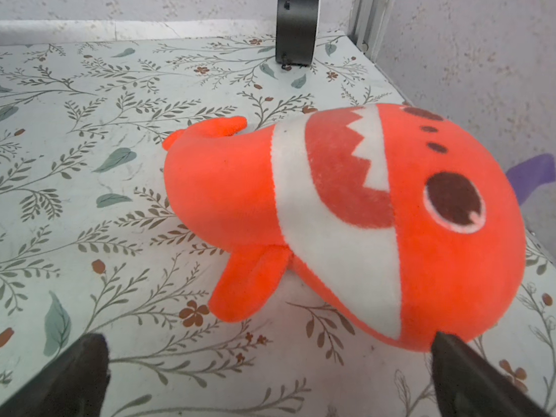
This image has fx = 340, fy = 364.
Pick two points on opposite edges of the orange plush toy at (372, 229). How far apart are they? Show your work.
True size ≈ 14.2 cm
Edge pixels: (212, 244), (521, 216)
Apparent size = √((521 - 212)² + (244 - 216)²) = 310 px
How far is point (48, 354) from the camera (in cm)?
16.4
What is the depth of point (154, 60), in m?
0.371
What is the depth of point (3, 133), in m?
0.270
